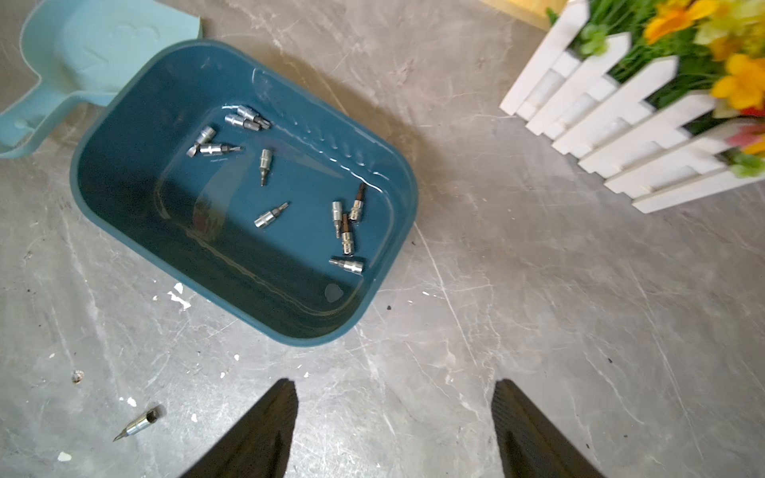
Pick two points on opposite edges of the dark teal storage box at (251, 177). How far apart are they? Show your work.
True size ≈ 16.6 cm
Opposite edges: (186, 284), (305, 91)
Apparent size = sqrt((305 - 186)^2 + (284 - 91)^2) = 227 px
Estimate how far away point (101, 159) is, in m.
0.22
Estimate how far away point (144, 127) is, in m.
0.24
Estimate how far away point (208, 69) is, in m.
0.24
